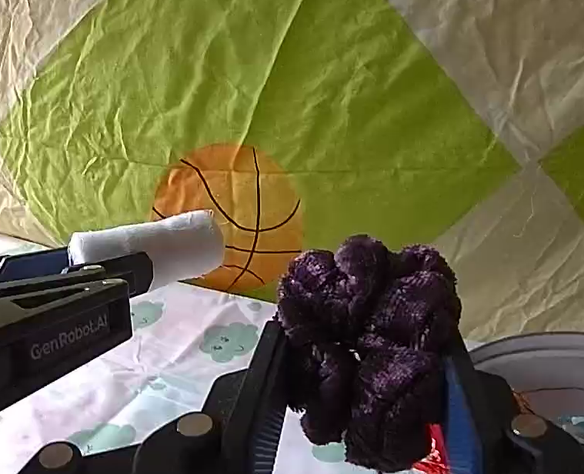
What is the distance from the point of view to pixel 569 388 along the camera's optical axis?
0.291m

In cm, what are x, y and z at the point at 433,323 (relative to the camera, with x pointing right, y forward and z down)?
(3.1, 10.1, 2.0)

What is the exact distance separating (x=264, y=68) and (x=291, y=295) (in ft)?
0.955

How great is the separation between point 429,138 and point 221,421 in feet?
1.040

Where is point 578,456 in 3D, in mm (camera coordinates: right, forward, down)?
(46, 61, 37)

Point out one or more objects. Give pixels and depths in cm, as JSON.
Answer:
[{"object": "fuzzy purple ball", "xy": [372, 349], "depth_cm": 10.4}]

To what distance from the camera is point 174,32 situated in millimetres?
376

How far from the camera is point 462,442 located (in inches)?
3.07

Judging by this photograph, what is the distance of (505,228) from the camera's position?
0.375 metres

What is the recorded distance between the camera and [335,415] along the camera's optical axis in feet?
0.342

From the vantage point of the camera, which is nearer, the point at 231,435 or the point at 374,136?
the point at 231,435

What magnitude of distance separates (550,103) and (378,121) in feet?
0.461

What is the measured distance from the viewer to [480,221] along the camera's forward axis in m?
0.376

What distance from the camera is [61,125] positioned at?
43.1 centimetres

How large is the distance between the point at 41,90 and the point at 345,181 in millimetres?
329

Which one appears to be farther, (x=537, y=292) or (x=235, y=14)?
(x=537, y=292)

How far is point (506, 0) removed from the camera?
30.6 cm

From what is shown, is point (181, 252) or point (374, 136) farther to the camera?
point (374, 136)
